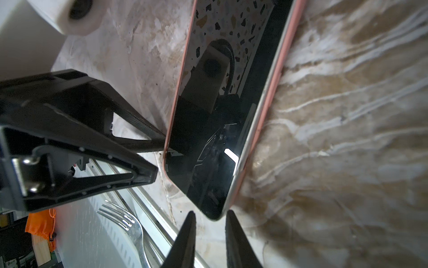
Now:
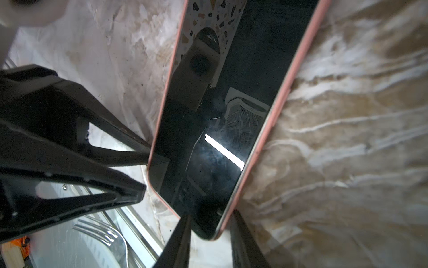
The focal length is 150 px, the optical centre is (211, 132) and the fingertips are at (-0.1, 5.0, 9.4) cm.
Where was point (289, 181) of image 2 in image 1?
[280, 155]
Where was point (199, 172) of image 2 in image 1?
[208, 155]
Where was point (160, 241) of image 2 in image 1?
[171, 223]
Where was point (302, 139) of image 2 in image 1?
[289, 118]
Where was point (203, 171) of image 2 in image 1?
[210, 154]
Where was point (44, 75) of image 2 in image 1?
[80, 76]
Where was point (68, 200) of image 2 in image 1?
[93, 178]
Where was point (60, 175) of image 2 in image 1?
[90, 151]
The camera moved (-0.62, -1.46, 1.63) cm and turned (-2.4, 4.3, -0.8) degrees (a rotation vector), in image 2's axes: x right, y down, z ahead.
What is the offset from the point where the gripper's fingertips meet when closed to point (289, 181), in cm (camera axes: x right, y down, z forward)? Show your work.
Match in image 1: (280, 155)
Lens distortion: small
With the camera's turn undone = (280, 155) rotated by (2.4, -4.3, 0.8) degrees = (266, 149)
Shift in y = 149 - 181 = -32 px
Pixels from centre = 149 - 132 = 17 px
Depth = (focal length × move down - pixels from centre × move ahead) / shift = (150 × (-1.46) - 17 × 1.63) / (-32) = (-219 - 27.71) / (-32) = -246.71 / (-32) = 7.7 cm
Right of the camera = (x - centre x) × depth / focal length = (289 - 211) × 7.7 / 150 = 4.0 cm
Down from the camera = (y - centre y) × depth / focal length = (181 - 132) × 7.7 / 150 = 2.5 cm
From the fingertips = (right, down, depth) - fingertips = (4.0, 2.5, 7.7) - (-0.1, 5.0, 9.4) = (4.1, -2.5, -1.7) cm
Between the fingers? no
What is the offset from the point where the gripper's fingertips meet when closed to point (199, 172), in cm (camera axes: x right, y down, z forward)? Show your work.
Match in image 1: (208, 155)
Lens distortion: small
With the camera's turn undone = (208, 155) rotated by (2.4, -4.3, 0.8) degrees = (196, 149)
Shift in y = 149 - 172 = -23 px
Pixels from centre = 149 - 132 = 17 px
Depth = (focal length × move down - pixels from centre × move ahead) / shift = (150 × (-1.46) - 17 × 1.63) / (-23) = (-219 - 27.71) / (-23) = -246.71 / (-23) = 10.7 cm
Right of the camera ≈ -0.8 cm
Down from the camera ≈ 2.6 cm
From the fingertips = (right, down, depth) - fingertips = (-0.8, 2.6, 10.7) - (-0.1, 5.0, 9.4) = (-0.7, -2.4, 1.3) cm
Between the fingers? no
